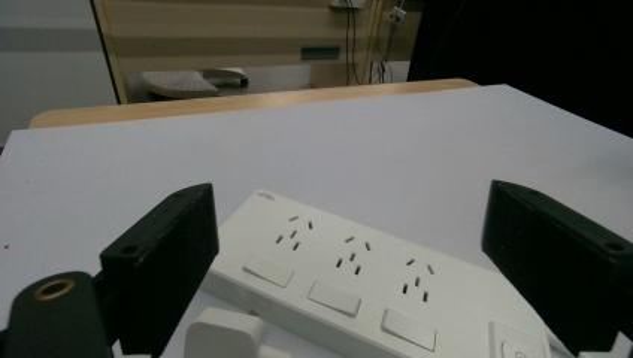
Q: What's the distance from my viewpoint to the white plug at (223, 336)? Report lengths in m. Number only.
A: 0.154
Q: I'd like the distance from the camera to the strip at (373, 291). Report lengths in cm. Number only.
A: 19.7
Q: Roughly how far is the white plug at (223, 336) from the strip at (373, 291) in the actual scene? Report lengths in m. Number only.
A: 0.090
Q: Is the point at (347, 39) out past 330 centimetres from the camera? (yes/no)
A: No.
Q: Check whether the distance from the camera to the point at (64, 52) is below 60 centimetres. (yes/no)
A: No.
